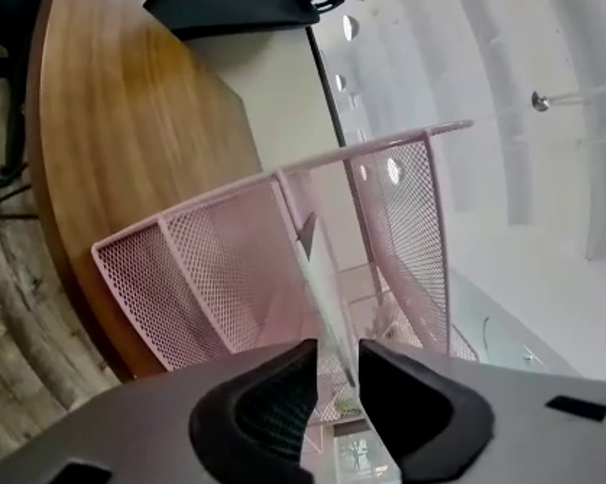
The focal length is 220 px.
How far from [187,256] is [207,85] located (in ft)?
1.422

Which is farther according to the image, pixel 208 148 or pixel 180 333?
pixel 208 148

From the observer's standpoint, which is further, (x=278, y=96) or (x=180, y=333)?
(x=278, y=96)

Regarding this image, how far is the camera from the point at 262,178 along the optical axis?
11.9cm

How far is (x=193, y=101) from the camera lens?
0.324 metres

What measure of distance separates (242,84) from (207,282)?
685mm

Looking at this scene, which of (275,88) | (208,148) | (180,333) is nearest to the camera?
(180,333)

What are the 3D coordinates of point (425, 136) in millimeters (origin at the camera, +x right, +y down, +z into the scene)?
(70, -62, 107)

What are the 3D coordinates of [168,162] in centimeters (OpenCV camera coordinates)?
(-17.0, -9.6, 24.9)

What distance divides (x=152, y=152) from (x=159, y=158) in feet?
0.041

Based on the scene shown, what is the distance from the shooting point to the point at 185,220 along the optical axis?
0.140 meters

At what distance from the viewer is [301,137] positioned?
635 mm

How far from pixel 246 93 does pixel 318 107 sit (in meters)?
0.229

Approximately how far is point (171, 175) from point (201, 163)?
8.6cm

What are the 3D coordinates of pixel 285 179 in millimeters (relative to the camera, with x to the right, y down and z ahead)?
(-10, -34, 119)

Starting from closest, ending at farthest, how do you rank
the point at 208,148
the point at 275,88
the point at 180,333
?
the point at 180,333 → the point at 208,148 → the point at 275,88

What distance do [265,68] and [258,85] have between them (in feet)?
0.201

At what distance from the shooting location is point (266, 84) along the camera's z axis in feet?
1.925

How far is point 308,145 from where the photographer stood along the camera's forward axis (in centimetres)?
64.0

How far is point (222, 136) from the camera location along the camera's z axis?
42.0cm

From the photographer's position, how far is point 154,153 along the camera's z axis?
22.5 centimetres

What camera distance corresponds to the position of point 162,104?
246 mm
